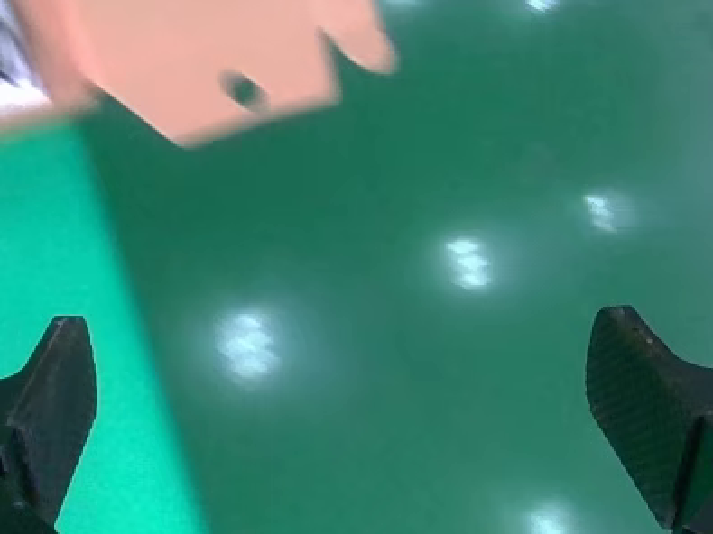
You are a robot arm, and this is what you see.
Operator: Work out which of the surface at [55, 439] and the surface at [60, 298] is closer to the camera.
Robot: surface at [55, 439]
Operator: I want to know how far the surface at [168, 515] is from the camera. Use mm. A rough figure will do.
Robot: 424
Operator: Checking: how far is the surface at [27, 399] from my camera right now? Use mm. A rough figure will do.
Robot: 114
Operator: I want to know how far the surface at [675, 462] is from the camera. Use mm. A rough figure will do.
Robot: 120
Operator: Quick check: how far is the surface at [168, 515] from the surface at [60, 298]? Use mm. A rough figure will do.
Robot: 133
Operator: How much distance lies between the surface at [675, 462] and the surface at [55, 439], point to point? Use mm. A rough figure will do.
Robot: 95
